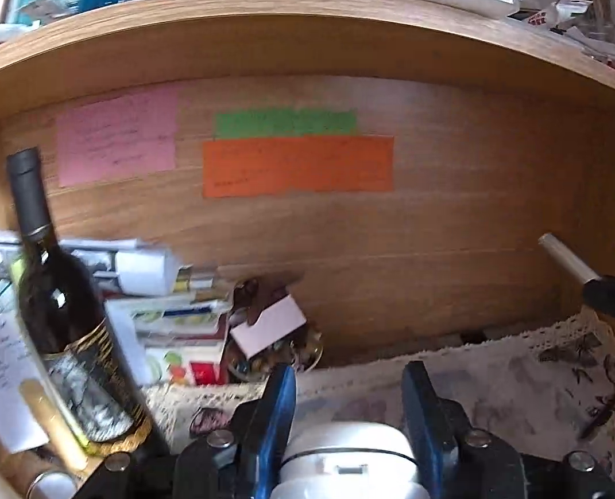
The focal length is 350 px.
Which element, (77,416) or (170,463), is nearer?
(170,463)

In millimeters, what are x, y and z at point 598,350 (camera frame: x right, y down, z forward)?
(409, 136, 359)

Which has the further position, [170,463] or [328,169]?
[328,169]

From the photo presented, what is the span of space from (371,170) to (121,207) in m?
0.280

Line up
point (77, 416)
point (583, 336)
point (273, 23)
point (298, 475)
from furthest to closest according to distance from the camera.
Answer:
point (583, 336), point (77, 416), point (273, 23), point (298, 475)

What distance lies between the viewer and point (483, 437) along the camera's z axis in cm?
6.7

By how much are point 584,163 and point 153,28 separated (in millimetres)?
550

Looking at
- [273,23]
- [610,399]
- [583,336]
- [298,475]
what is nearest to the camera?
[298,475]

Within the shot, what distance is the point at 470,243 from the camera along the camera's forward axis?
1.405 ft

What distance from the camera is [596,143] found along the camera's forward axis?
366 mm

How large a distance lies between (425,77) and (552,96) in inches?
5.79

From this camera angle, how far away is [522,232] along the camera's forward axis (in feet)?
1.419

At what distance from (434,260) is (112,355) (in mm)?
375

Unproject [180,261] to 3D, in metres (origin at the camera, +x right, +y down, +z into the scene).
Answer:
(-0.143, 0.012, 0.380)

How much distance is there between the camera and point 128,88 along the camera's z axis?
1.008 ft

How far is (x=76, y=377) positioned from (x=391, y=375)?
0.321 meters

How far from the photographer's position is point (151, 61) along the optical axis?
20.2cm

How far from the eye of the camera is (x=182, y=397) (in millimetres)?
304

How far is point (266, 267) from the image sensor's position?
0.404 metres

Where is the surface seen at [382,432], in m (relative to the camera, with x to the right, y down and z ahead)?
(0.019, 0.047, 0.080)

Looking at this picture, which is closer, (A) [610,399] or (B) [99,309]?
(B) [99,309]

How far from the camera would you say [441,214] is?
1.341 ft

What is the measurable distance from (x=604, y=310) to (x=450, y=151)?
0.280m
